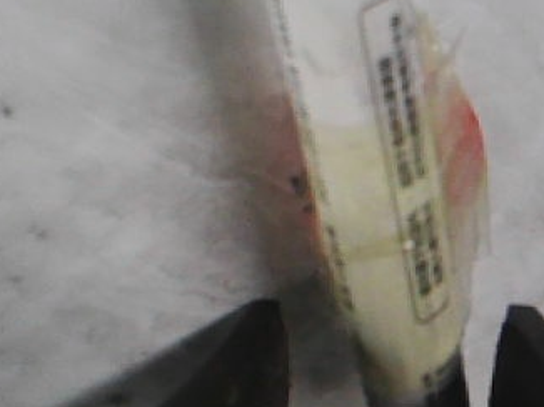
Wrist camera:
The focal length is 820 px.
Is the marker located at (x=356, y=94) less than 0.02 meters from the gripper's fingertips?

No

